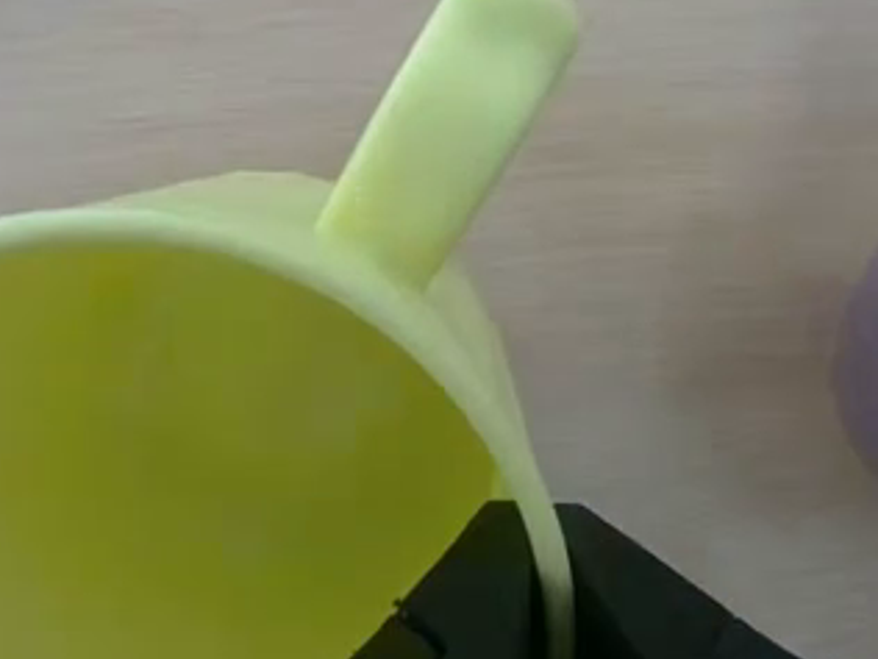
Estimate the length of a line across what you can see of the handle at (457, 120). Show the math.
True size ≈ 1.4 cm
Endpoints: (392, 81), (511, 152)
Size in the image = √((511 − 392)² + (152 − 81)²) = 139 px
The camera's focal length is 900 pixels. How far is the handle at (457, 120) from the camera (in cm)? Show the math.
Depth = focal length × true size / size in the image = 900 × 1.4 / 139 = 9.1 cm
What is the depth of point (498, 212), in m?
0.209
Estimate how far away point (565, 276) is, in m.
0.208
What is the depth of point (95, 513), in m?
0.142
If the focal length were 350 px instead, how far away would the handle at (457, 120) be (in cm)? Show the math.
Depth = focal length × true size / size in the image = 350 × 1.4 / 139 = 3.5 cm
